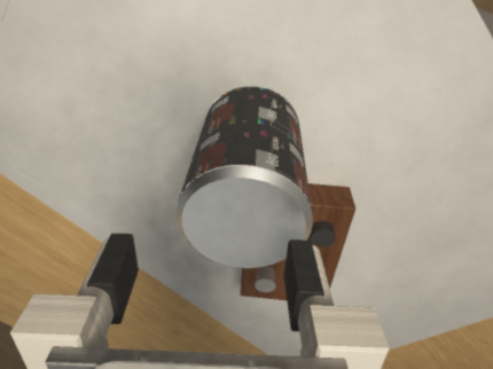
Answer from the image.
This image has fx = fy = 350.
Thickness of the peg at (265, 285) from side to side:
1.9 cm
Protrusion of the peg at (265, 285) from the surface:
1.5 cm
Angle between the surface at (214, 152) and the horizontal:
90°
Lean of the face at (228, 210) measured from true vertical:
90°
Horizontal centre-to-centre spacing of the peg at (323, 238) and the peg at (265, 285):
7.5 cm
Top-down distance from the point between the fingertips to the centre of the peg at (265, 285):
14.6 cm
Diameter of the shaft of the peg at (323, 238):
2.0 cm
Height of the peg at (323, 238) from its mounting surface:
1.0 cm
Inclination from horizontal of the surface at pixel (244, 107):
90°
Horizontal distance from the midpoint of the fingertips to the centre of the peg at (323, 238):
11.2 cm
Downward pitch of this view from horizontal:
52°
